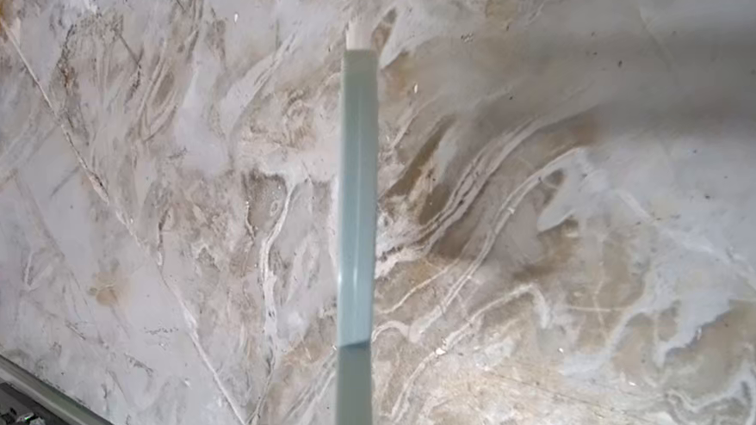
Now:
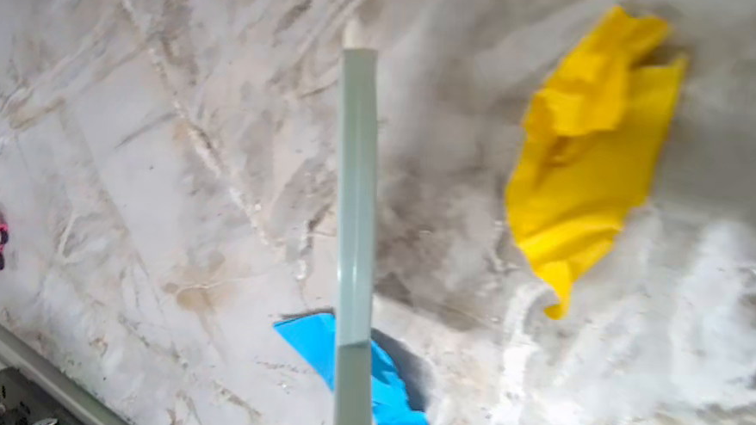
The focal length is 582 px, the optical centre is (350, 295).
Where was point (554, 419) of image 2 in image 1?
[292, 322]
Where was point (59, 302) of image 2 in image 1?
[29, 321]
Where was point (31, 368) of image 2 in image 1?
[16, 380]
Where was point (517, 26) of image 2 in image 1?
[234, 81]
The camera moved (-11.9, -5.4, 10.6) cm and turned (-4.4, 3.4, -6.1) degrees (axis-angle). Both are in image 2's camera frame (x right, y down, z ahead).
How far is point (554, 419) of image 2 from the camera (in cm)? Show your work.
Same point in image 1: (292, 322)
Lens distortion: small
Corrected for the turn = (292, 322) rotated by (4.4, -3.4, 6.1) degrees = (257, 269)
Disparity in x = 257 - 554 = -297 px
Pixels from centre = 257 - 350 = -93 px
Depth = (focal length · move right - pixels from centre · move ahead) / disparity = (582 · (-11.9) - (-93) · 10.6) / (-297) = (-6925.8 - (-985.8)) / (-297) = -5940 / (-297) = 20.0 cm
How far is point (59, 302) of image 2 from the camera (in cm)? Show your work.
Same point in image 1: (29, 321)
Lens distortion: small
Corrected for the turn = (29, 321) rotated by (4.4, -3.4, 6.1) degrees = (-17, 239)
Disparity in x = -17 - 59 = -76 px
Pixels from centre = -17 - 350 = -367 px
Depth = (focal length · move right - pixels from centre · move ahead) / disparity = (582 · (-11.9) - (-367) · 10.6) / (-76) = (-6925.8 - (-3890.2)) / (-76) = -3035.6 / (-76) = 39.9 cm
